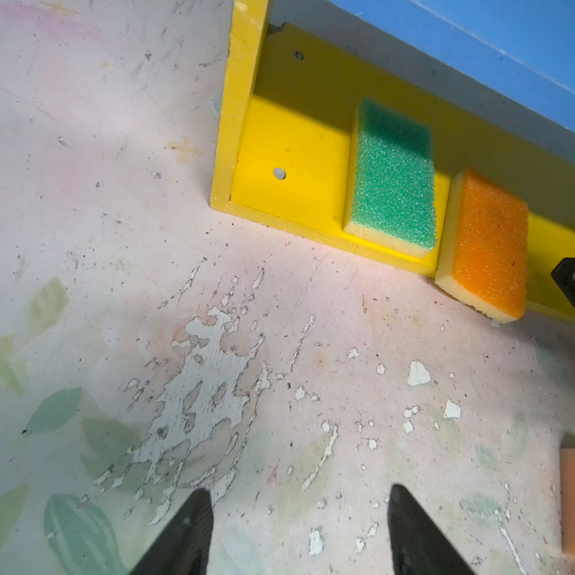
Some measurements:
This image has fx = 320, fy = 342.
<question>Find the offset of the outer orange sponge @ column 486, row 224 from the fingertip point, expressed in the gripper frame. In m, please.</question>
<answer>Right by 0.159 meters, up by 0.030 meters and forward by 0.205 meters.</answer>
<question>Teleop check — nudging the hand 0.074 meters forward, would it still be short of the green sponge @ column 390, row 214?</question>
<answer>Yes.</answer>
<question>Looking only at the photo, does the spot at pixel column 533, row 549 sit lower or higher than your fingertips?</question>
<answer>Lower.</answer>
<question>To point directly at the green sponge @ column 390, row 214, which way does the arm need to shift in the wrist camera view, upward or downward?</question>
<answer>Up.</answer>
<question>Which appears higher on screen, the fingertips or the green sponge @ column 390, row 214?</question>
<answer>The green sponge @ column 390, row 214.</answer>
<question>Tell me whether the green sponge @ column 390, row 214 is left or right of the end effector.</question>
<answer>Right.</answer>
